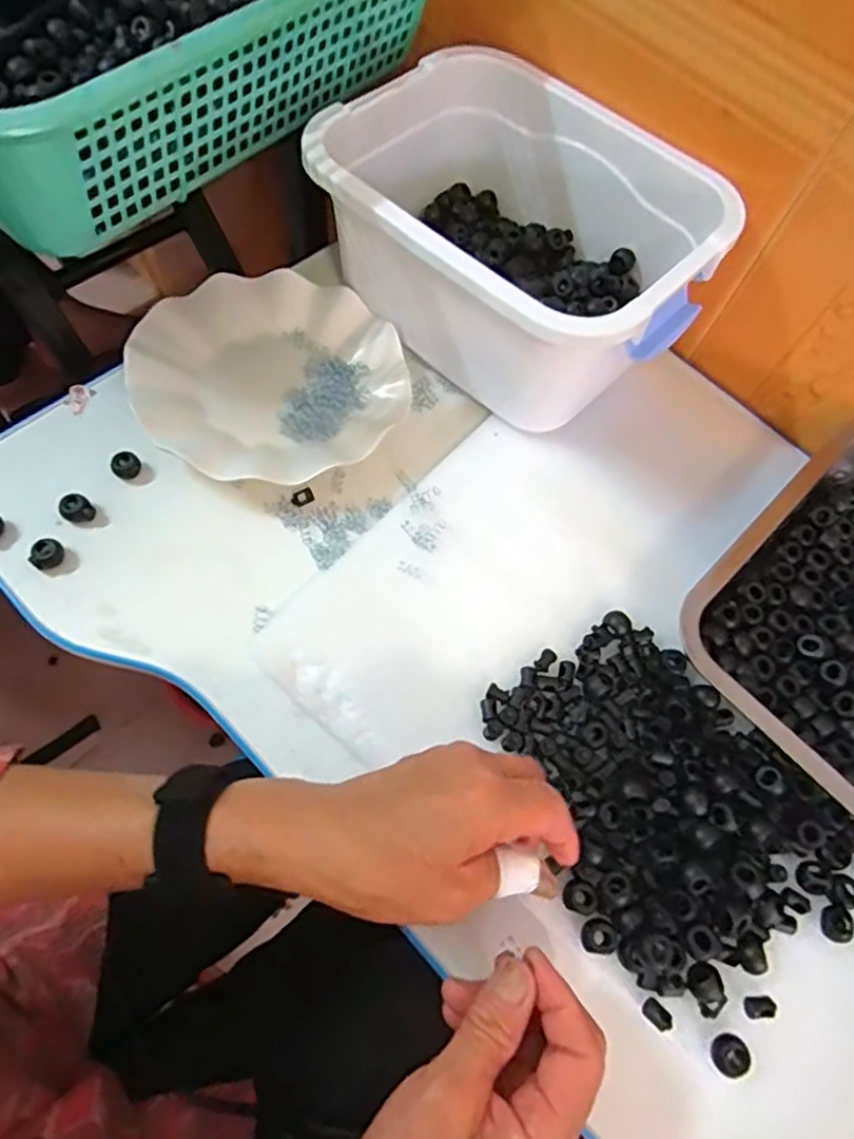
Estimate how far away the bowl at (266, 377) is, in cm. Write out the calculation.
Edge pixels: (124, 381), (411, 381)
True size ≈ 20.2 cm
Size in pixels = 411 - 124 = 287 px
Focal length ≈ 670 px
Distance from the camera = focal length * true size / size in pixels = 670 * 20.2 / 287 = 47.2 cm
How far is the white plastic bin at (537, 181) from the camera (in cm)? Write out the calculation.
Edge pixels: (309, 122), (679, 336)
True size ≈ 30.4 cm
Size in pixels = sqrt((679 - 309)^2 + (336 - 122)^2) = 427 px
Distance from the camera = focal length * true size / size in pixels = 670 * 30.4 / 427 = 47.7 cm
